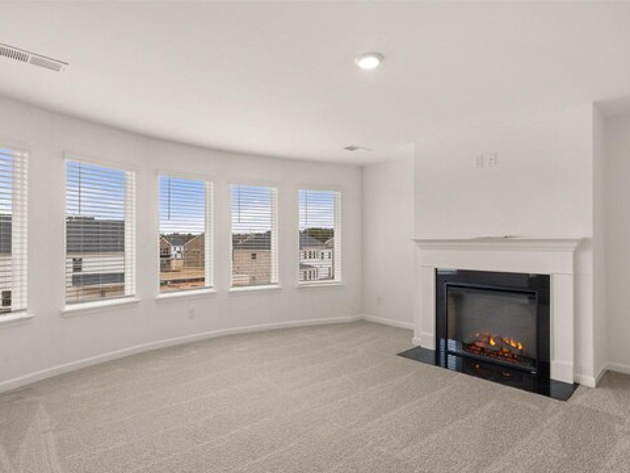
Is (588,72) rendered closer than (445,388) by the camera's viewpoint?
Yes

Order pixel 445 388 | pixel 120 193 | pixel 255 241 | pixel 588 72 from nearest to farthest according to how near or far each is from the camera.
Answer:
1. pixel 588 72
2. pixel 445 388
3. pixel 120 193
4. pixel 255 241

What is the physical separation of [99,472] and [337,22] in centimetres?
294

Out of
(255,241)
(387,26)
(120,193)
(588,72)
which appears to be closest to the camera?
(387,26)

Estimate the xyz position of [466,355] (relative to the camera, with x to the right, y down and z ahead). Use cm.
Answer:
(168, 132, 424)

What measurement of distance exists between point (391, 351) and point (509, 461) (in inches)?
89.3

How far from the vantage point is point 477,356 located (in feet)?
13.6

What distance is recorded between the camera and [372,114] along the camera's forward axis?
3.76 m

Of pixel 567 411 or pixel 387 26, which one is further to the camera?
pixel 567 411

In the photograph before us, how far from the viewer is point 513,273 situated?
12.6 ft

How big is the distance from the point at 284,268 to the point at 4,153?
354cm

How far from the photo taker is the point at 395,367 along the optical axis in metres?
3.99

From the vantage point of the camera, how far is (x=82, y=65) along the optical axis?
2.71 m

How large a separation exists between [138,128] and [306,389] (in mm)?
3284

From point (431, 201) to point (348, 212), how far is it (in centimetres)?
189

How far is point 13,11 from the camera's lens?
209cm

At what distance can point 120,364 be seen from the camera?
4068 millimetres

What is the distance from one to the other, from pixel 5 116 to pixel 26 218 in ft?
3.02

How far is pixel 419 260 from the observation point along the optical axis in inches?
189

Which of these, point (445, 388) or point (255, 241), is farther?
point (255, 241)

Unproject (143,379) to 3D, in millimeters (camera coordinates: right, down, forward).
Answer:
(-1652, 1375, 3645)

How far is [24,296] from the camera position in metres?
3.51

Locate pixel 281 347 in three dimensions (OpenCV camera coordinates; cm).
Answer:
(-41, 137, 468)
